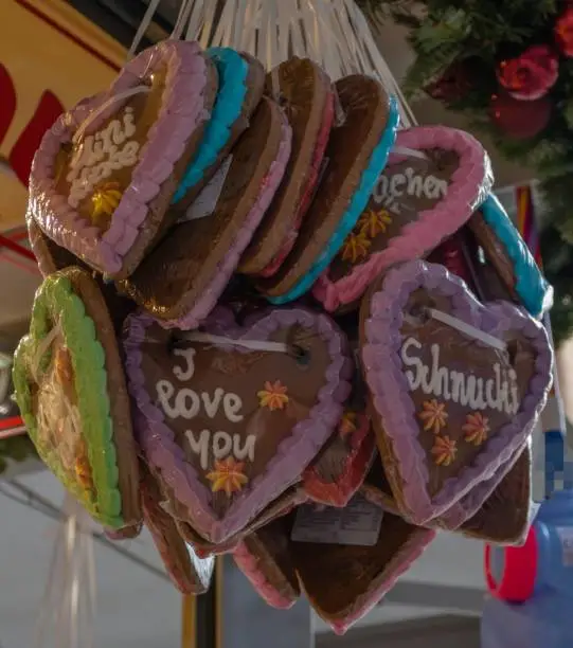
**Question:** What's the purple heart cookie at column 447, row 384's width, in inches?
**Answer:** 5.5 inches

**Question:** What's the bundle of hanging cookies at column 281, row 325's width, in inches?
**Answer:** 13.9 inches

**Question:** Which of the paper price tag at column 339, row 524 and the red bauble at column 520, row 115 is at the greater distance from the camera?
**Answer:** The red bauble

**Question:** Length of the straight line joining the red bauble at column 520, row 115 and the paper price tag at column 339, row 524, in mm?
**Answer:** 691 millimetres

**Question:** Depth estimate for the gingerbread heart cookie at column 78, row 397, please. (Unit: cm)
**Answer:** 76.2 centimetres

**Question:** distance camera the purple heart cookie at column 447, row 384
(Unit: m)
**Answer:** 0.780 metres

